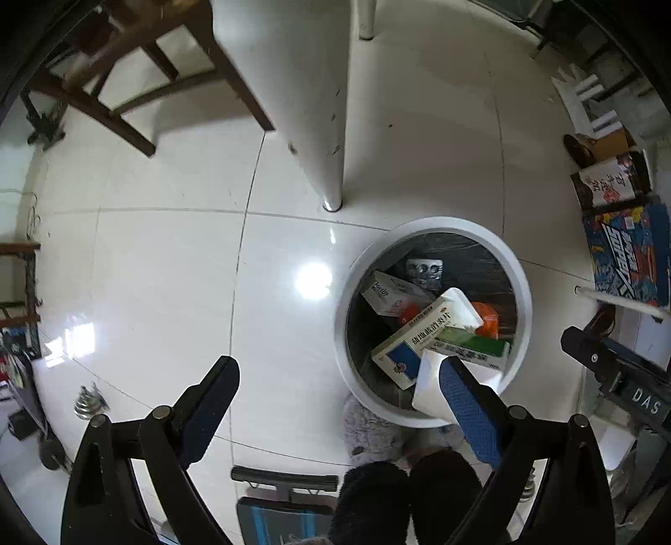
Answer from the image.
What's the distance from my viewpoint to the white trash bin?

25.6 centimeters

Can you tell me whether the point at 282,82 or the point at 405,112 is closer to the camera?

the point at 282,82

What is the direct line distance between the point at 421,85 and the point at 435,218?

53.1 centimeters

